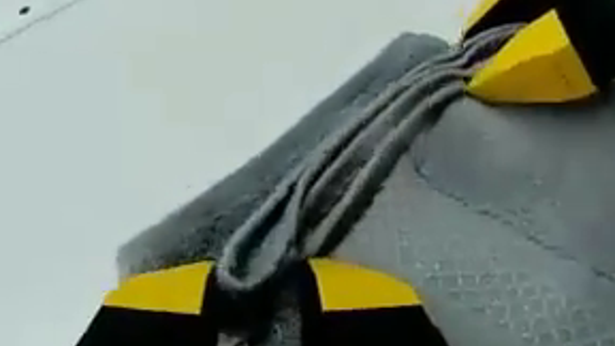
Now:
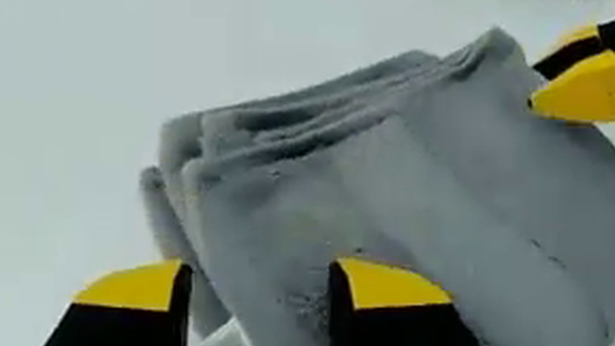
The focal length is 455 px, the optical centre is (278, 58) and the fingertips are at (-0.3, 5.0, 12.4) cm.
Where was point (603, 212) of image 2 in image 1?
out of view
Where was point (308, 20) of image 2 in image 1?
[259, 25]
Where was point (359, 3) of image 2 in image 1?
out of view
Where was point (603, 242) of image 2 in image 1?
out of view
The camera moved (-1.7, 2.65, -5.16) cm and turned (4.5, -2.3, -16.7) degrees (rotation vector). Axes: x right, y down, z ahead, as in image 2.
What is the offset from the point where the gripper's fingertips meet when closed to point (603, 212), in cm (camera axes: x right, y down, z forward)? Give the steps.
In image 1: out of view, so can't triangulate
Depth: about 14.7 cm
Right of the camera: about 13.7 cm
Down from the camera: about 6.5 cm
From the fingertips = (right, down, depth) - fingertips = (13.7, 6.5, 14.7) - (-0.3, 5.0, 12.4) = (14.0, 1.5, 2.3) cm
Would closing now pinch that exact spot? no
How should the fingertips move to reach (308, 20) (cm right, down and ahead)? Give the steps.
In image 1: (259, 25)
Lens distortion: small
Without the rotation = (259, 25) rotated by (-4.5, 2.3, 16.7) degrees = (282, 59)
Disparity in y = 59 - 20 = 39 px
Pixels from centre = 59 - 58 = 1 px
Depth = (focal length * move down - pixels from centre * move ahead) / disparity = (455 * 2.65 - 1 * (-5.16)) / 39 = (1205.75 - (-5.16)) / 39 = 1210.91 / 39 = 31.0 cm
Right of the camera = (x - centre x) * depth / focal length = (308 - 278) * 31.0 / 455 = 2.0 cm
Down from the camera = (y - centre y) * depth / focal length = (20 - 58) * 31.0 / 455 = -2.6 cm
From the fingertips = (right, down, depth) - fingertips = (2.0, -2.6, 31.0) - (-0.3, 5.0, 12.4) = (2.3, -7.6, 18.6) cm
Would closing now pinch that exact spot? no
